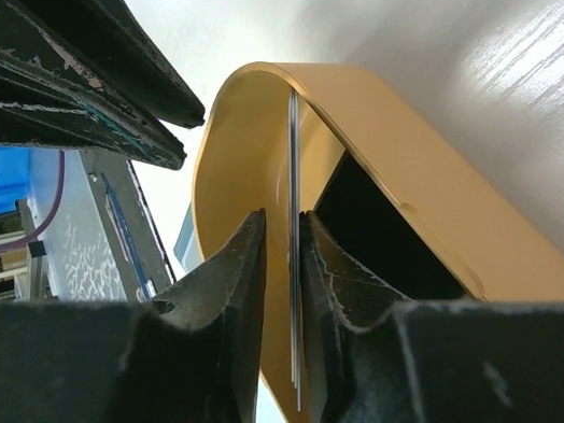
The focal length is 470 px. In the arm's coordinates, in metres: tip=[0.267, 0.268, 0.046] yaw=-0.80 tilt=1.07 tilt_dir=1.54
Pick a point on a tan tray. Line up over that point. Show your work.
Tan tray: at (436, 197)
Where the gripper would land: (342, 203)
Gap right in the picture: about 0.052 m
Gap up in the picture: about 0.016 m
Picture right, in the arm's axes = (cos(yaw), sin(yaw)) = (cos(-0.80), sin(-0.80)) = (0.697, -0.717)
Picture up, in the arm's axes = (-sin(yaw), cos(yaw)) = (0.717, 0.697)
Move = gap right * picture right + gap up * picture up = 0.052 * (0.697, -0.717) + 0.016 * (0.717, 0.697) = (0.048, -0.026) m
Target = tip + move = (0.267, 0.268) + (0.048, -0.026) = (0.315, 0.242) m
Length of the move = sqrt(0.048^2 + (-0.026)^2) = 0.055 m
Lined up already (within 0.02 m)? 0.055 >= 0.02, so no
